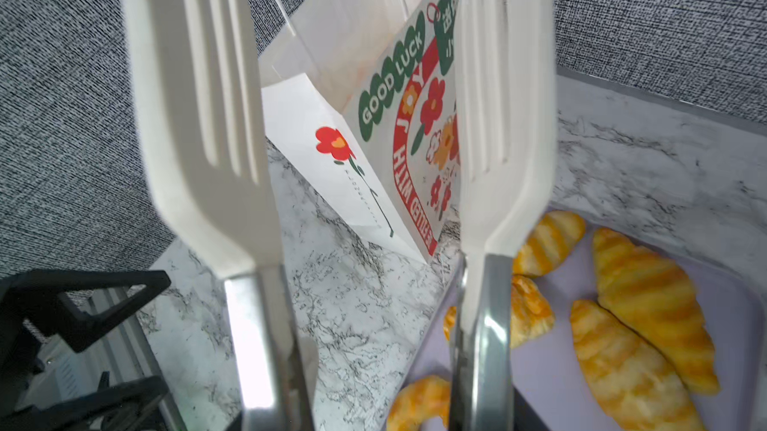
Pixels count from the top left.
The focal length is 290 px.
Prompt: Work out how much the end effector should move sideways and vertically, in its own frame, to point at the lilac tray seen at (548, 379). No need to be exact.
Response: right 0.17 m, down 0.20 m

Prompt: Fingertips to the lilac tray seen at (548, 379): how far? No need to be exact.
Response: 0.29 m

